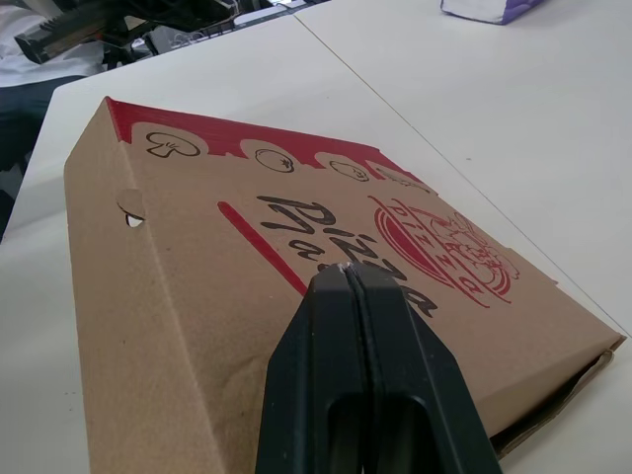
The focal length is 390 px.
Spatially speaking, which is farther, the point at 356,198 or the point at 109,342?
the point at 356,198

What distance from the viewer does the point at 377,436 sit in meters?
0.06

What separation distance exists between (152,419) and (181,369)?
0.045 feet

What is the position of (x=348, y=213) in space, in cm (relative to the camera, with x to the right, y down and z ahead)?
(1.5, -1.1, 17.9)

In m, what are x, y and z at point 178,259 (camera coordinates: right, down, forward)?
(-0.037, 0.006, 0.105)

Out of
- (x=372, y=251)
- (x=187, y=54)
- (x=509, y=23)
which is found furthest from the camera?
(x=187, y=54)

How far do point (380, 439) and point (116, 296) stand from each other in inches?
3.38

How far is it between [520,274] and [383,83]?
1.010 feet

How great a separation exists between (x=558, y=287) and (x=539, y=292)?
0.160ft

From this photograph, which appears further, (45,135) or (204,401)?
(45,135)

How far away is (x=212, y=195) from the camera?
0.458ft

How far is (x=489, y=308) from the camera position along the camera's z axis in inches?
6.09

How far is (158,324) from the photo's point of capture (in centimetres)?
9.2

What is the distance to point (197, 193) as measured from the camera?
136 mm

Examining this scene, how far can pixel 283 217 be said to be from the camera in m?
0.15

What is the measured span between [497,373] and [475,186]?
0.21 metres

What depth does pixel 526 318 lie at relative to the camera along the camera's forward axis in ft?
0.53

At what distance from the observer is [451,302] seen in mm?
147

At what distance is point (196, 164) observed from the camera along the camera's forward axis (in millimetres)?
155

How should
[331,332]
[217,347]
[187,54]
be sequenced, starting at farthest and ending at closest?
[187,54], [217,347], [331,332]

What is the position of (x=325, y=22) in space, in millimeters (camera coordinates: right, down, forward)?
(15, -340, 605)

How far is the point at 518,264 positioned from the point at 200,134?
188 mm

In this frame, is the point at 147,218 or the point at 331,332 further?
the point at 147,218
